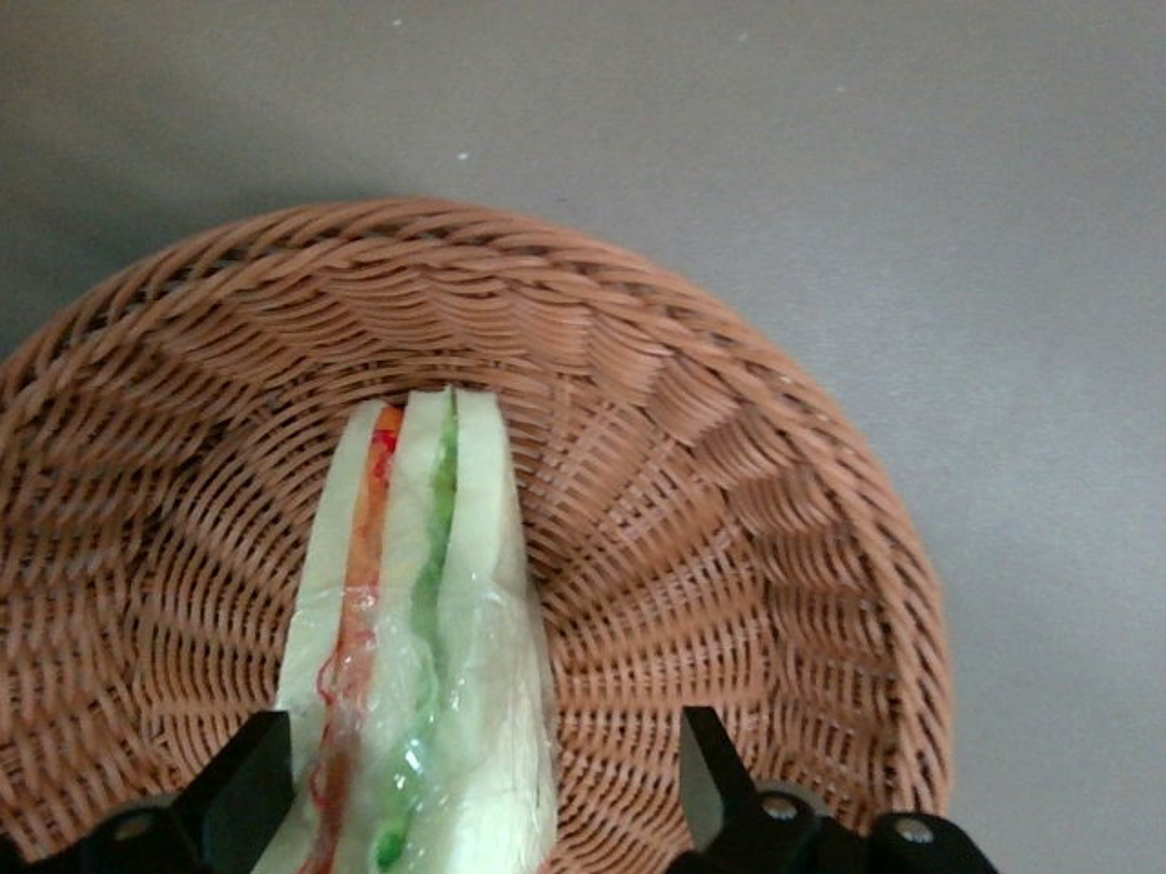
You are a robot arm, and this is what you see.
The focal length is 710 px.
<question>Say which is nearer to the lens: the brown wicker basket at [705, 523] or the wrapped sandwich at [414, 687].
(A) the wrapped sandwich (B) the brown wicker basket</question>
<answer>A</answer>
